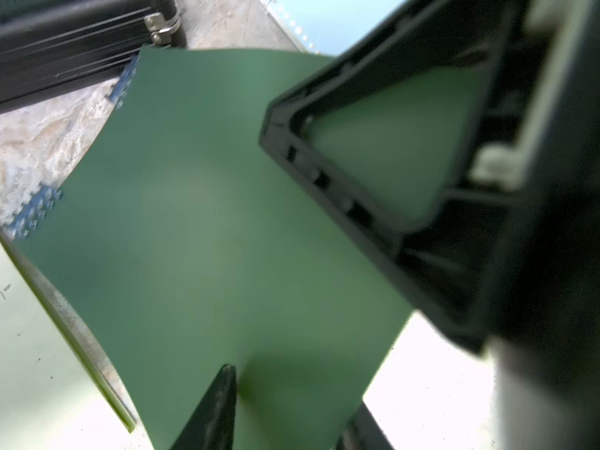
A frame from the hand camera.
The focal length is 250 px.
Q: Distance of the surface at [146, 270] from the lens? I need it in inches.
A: 5.2
Q: Can you tell how far the surface at [155, 270] is from the camera? I need it in inches.
A: 5.0
Q: checking depth order, the surface at [479, 406] or the surface at [99, 309] nearer the camera?
A: surface at [99, 309]
Q: How far into the scene is the surface at [149, 235], counting from the camera? I need it in inches.
A: 5.3
Q: camera to the surface at [189, 237] distance pls
I need it in inches.
A: 4.8
Q: From this vantage point, how far off is the surface at [148, 215]? I need it in inches.
A: 5.5
Q: How far do you reckon the surface at [99, 309] is from the surface at [146, 270]? I need it in inches.
A: 1.9
